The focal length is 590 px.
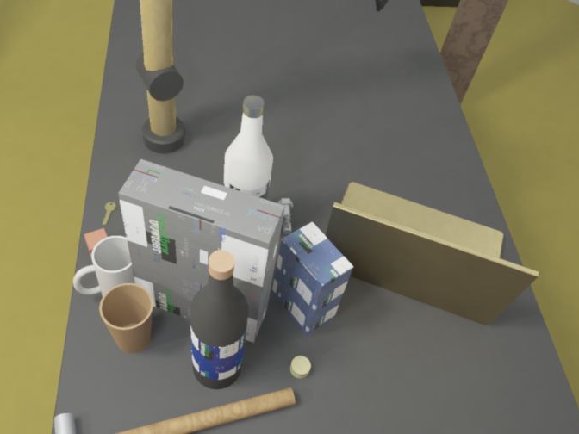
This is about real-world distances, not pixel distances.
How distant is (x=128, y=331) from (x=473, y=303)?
542 mm

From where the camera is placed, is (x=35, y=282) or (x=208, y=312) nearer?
(x=208, y=312)

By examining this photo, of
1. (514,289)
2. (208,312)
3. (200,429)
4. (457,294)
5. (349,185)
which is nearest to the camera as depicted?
(208,312)

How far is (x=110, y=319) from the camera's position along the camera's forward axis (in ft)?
2.863

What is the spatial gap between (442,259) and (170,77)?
0.551 meters

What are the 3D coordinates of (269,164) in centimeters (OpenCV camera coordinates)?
(-3.2, -8.1, 91.7)

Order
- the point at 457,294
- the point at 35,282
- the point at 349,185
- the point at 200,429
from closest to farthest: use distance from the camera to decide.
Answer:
the point at 200,429
the point at 457,294
the point at 349,185
the point at 35,282

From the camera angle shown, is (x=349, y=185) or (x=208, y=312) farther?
(x=349, y=185)

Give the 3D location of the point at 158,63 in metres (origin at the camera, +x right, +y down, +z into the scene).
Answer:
(-0.226, -0.265, 1.001)

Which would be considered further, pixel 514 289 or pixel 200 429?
pixel 514 289

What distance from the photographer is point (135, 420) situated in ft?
2.766

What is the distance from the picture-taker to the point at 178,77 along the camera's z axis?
1.031 meters

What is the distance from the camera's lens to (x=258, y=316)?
88.1cm

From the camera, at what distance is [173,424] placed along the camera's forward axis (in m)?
0.822

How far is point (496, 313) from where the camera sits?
0.960 meters

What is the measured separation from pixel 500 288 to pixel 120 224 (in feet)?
2.115

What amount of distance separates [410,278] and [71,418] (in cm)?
55.8

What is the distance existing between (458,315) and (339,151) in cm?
41.0

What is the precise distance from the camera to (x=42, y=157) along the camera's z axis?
197.5 centimetres

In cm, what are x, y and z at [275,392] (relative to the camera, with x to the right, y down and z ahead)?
(-2.1, 26.0, 87.3)

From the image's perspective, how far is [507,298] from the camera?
3.000 feet

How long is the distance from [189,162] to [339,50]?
510mm

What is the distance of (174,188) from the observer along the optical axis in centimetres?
74.9
